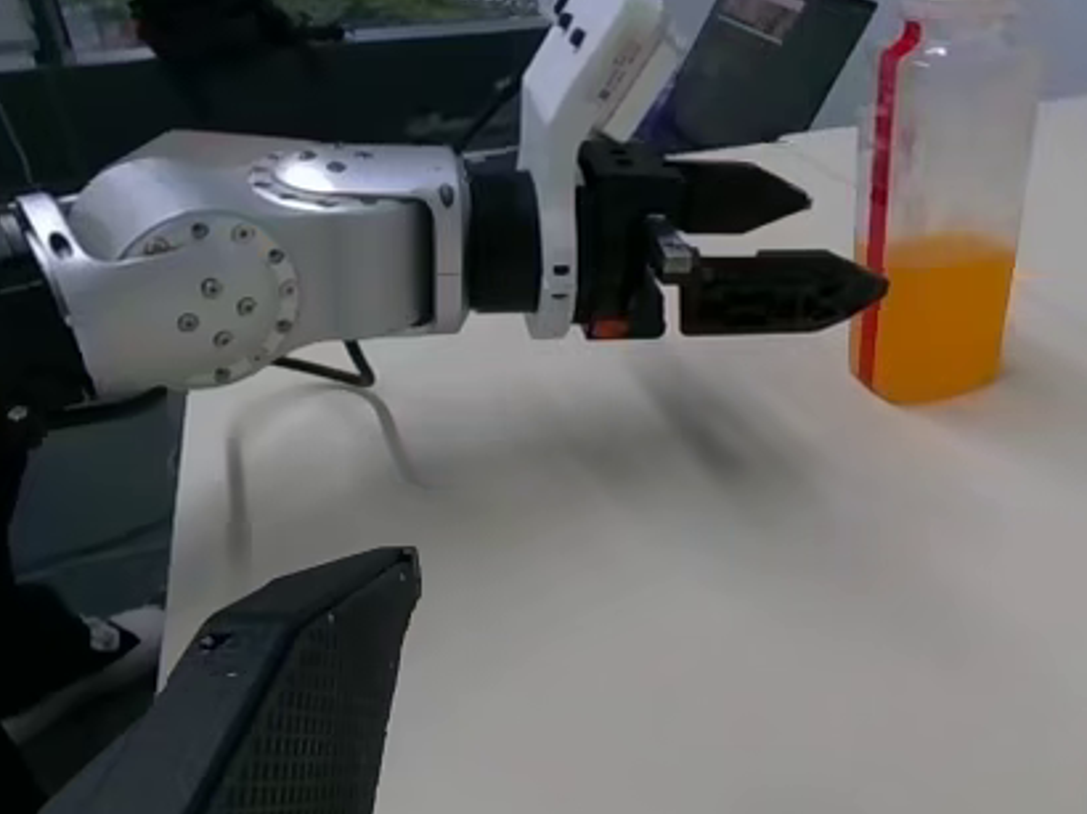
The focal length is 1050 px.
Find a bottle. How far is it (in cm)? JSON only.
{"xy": [947, 173], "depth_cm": 38.7}
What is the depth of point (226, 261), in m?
0.311
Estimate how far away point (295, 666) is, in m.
0.067
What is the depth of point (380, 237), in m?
0.334
